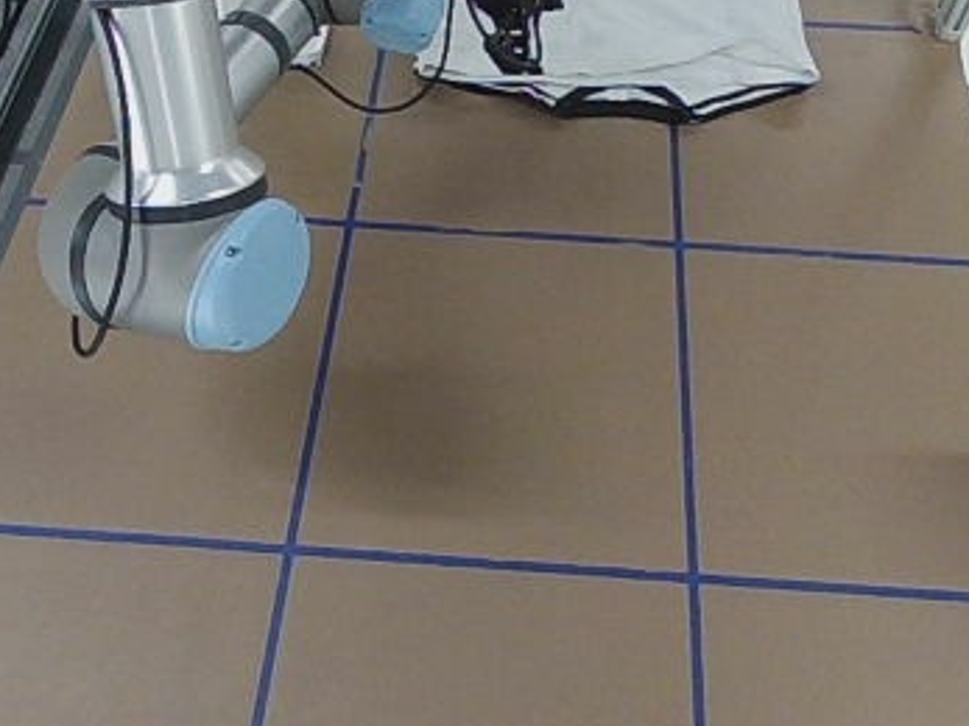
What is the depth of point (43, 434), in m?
1.09
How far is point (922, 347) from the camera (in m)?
1.16
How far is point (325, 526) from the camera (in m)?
1.04
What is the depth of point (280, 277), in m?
0.78
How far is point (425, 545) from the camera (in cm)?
102.6
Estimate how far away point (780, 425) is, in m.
1.10
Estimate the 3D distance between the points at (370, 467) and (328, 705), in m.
0.23
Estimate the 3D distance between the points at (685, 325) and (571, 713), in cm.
44.1
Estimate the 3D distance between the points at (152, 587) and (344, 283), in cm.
39.1
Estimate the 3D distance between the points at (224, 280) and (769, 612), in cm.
61.9
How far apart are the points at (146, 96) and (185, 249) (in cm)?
10.9
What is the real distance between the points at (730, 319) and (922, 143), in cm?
39.1
